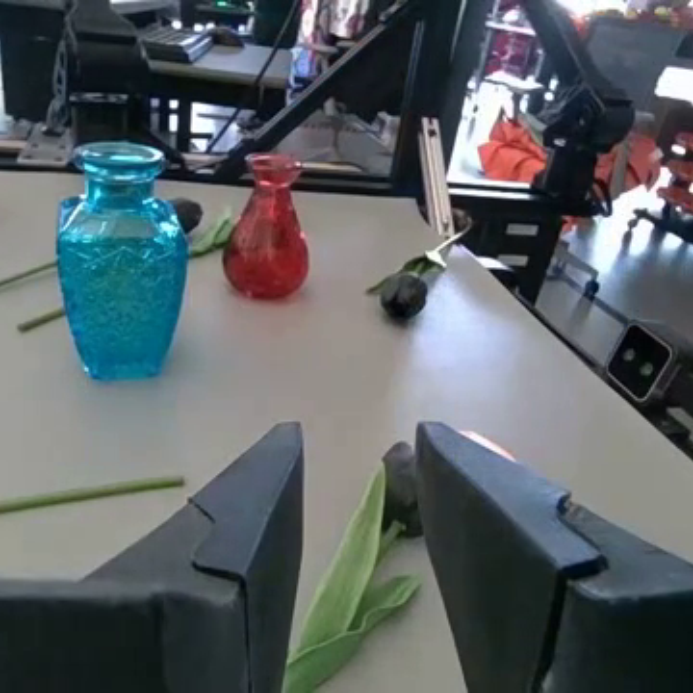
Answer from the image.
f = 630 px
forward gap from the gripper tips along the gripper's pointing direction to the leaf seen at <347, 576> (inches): 4
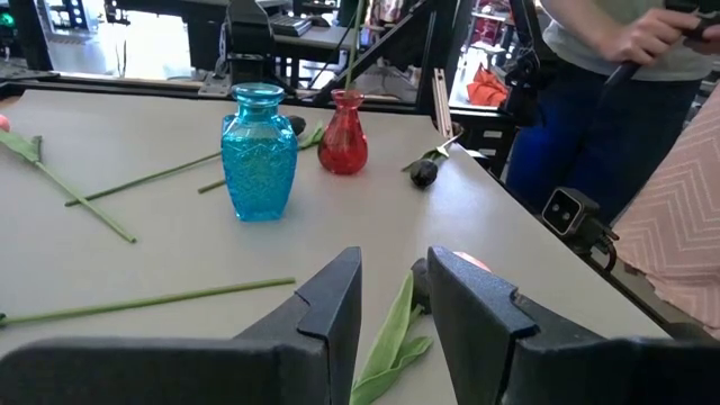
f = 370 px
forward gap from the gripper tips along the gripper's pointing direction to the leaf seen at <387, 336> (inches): 4
